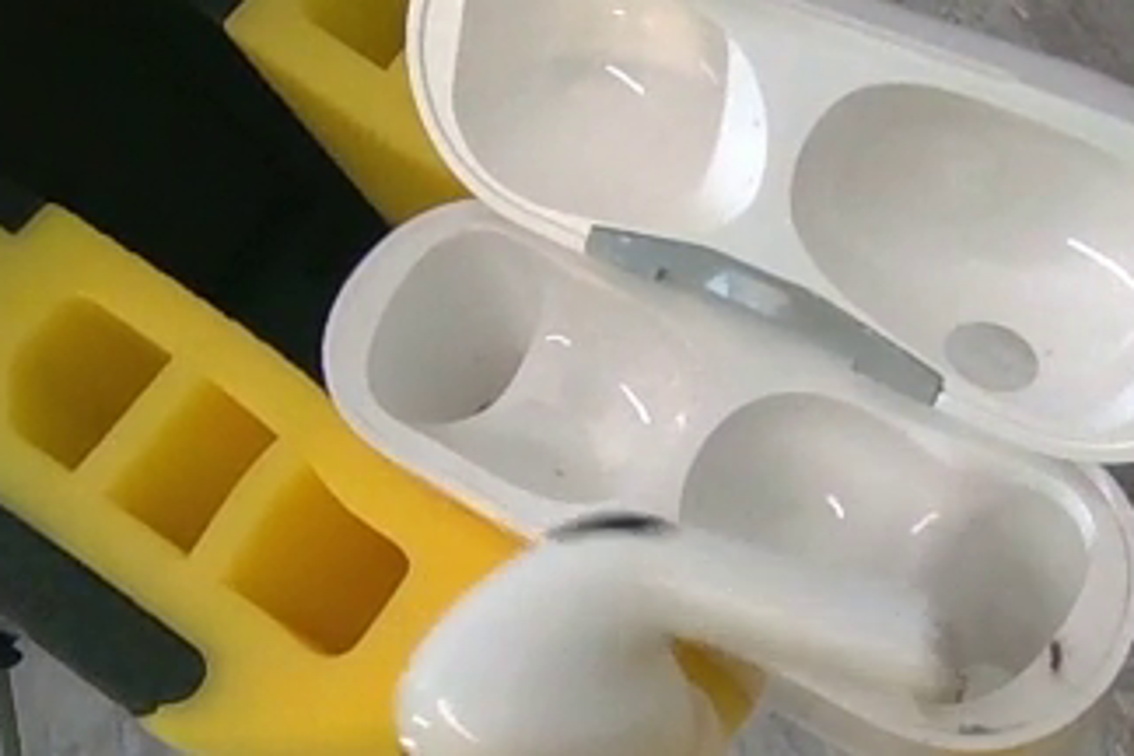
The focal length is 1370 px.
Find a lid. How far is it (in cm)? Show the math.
Location: (985, 197)
Opposite edges: (787, 282), (906, 13)
Span in pixels = √((906 − 787)² + (282 − 13)²) = 294 px
Actual span ≈ 1.8 cm
Distance from the camera = focal length × actual span / span in pixels = 1370 × 1.8 / 294 = 8.4 cm
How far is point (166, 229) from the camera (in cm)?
13.0
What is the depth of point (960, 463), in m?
0.084
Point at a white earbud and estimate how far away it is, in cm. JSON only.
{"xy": [547, 701], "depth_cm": 8.0}
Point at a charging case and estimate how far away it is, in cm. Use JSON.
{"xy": [820, 274], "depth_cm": 8.5}
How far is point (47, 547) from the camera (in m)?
0.095
